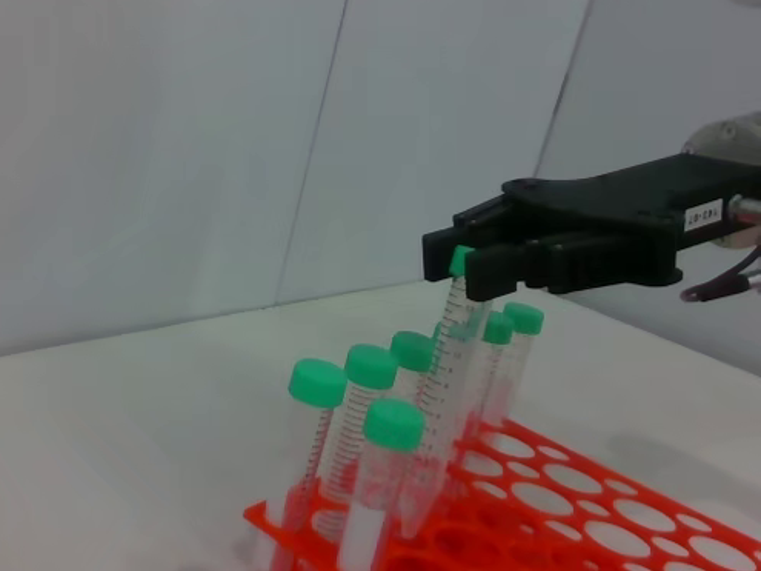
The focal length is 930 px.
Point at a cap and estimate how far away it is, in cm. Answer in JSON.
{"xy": [319, 384], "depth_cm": 34.6}
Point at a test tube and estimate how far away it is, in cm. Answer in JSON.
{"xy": [394, 427], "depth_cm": 32.5}
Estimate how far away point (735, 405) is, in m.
0.795
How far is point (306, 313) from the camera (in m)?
0.776
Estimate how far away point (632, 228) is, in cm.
35.2
